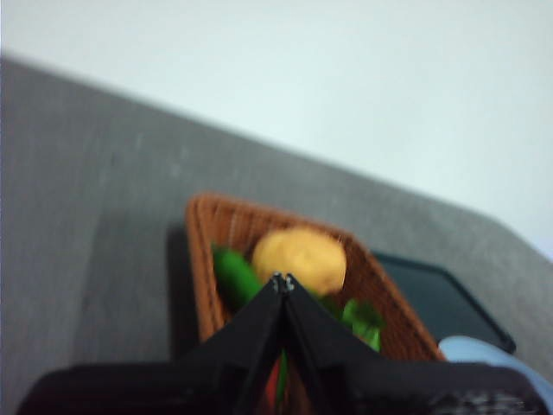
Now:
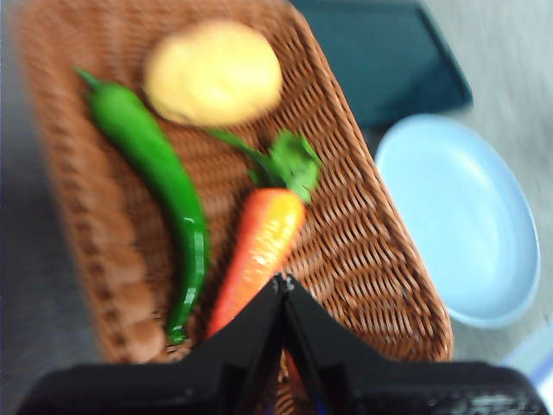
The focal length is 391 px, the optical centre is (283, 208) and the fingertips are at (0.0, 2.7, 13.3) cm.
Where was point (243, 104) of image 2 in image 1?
[318, 273]
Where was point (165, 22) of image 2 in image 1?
[269, 226]
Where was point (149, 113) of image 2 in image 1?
[252, 271]
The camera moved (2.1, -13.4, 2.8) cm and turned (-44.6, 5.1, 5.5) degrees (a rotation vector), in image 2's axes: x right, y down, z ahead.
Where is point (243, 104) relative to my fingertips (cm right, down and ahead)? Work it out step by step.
In image 1: (318, 273)
Lens distortion: small
With the camera's turn undone = (318, 273) rotated by (44.6, -5.1, -5.5) degrees = (275, -70)
Parallax in y = -70 - 104 = -174 px
Pixels from centre = -70 - 208 = -278 px
Depth = (focal length × move down - pixels from centre × move ahead) / parallax = (391 × (-13.4) - (-278) × 2.8) / (-174) = (-5239.4 - (-778.4)) / (-174) = -4461 / (-174) = 25.6 cm
Right of the camera = (x - centre x) × depth / focal length = (243 - 283) × 25.6 / 391 = -2.6 cm
Down from the camera = (y - centre y) × depth / focal length = (104 - 208) × 25.6 / 391 = -6.8 cm
From the fingertips = (right, down, depth) - fingertips = (-2.6, -6.8, 25.6) - (0.0, 2.7, 13.3) = (-2.6, -9.5, 12.3) cm
Would closing now pinch that exact spot? no
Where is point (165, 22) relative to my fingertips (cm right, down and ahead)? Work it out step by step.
In image 1: (269, 226)
Lens distortion: small
With the camera's turn undone = (269, 226) rotated by (44.6, -5.1, -5.5) degrees = (204, -141)
Parallax in y = -141 - 22 = -163 px
Pixels from centre = -141 - 208 = -349 px
Depth = (focal length × move down - pixels from centre × move ahead) / parallax = (391 × (-13.4) - (-349) × 2.8) / (-163) = (-5239.4 - (-977.2)) / (-163) = -4262.2 / (-163) = 26.1 cm
Right of the camera = (x - centre x) × depth / focal length = (165 - 283) × 26.1 / 391 = -7.9 cm
Down from the camera = (y - centre y) × depth / focal length = (22 - 208) × 26.1 / 391 = -12.4 cm
From the fingertips = (right, down, depth) - fingertips = (-7.9, -12.4, 26.1) - (0.0, 2.7, 13.3) = (-7.9, -15.1, 12.8) cm
Would closing now pinch that exact spot? no
